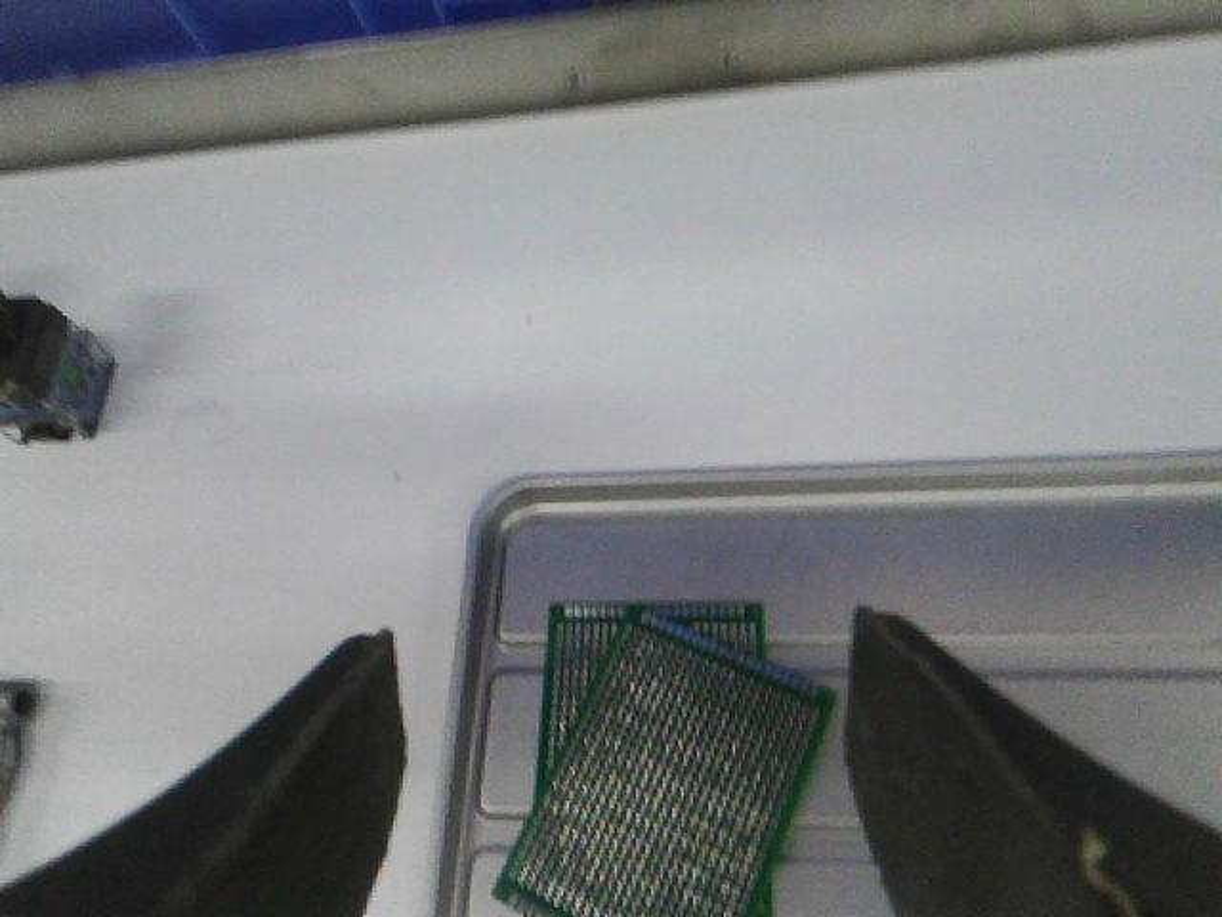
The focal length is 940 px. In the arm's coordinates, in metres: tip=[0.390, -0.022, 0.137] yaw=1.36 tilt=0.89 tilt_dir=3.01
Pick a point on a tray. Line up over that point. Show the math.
Tray: at (764, 493)
Going straight down, the gripper lands at: (691, 842)
Gap right in the picture ≈ 0.027 m
Gap up in the picture ≈ 0.092 m
Picture right, in the arm's axes = (cos(yaw), sin(yaw)) = (cos(1.36), sin(1.36)) = (0.209, 0.978)
Picture up, in the arm's axes = (-sin(yaw), cos(yaw)) = (-0.978, 0.209)
Move = gap right × picture right + gap up × picture up = 0.027 × (0.209, 0.978) + 0.092 × (-0.978, 0.209) = (-0.084, 0.046) m
New position = tip + move = (0.390, -0.022) + (-0.084, 0.046) = (0.306, 0.024) m
Length of the move = √((-0.084)² + 0.046²) = 0.096 m
Lined up before the move (within 0.02 m)? 0.096 ≥ 0.02, so no
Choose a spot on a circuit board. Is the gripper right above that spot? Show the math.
Circuit board: at (665, 791)
Going straight down, the gripper lands at: (691, 842)
Gap right in the picture ≈ -0.006 m
Gap up in the picture ≈ 0.012 m
Picture right, in the arm's axes = (cos(yaw), sin(yaw)) = (cos(1.36), sin(1.36)) = (0.209, 0.978)
Picture up, in the arm's axes = (-sin(yaw), cos(yaw)) = (-0.978, 0.209)
Move = gap right × picture right + gap up × picture up = -0.006 × (0.209, 0.978) + 0.012 × (-0.978, 0.209) = (-0.013, -0.003) m
New position = tip + move = (0.390, -0.022) + (-0.013, -0.003) = (0.377, -0.025) m
Length of the move = √((-0.013)² + (-0.003)²) = 0.013 m
Lined up (within 0.02 m)? 0.013 < 0.02, so yes
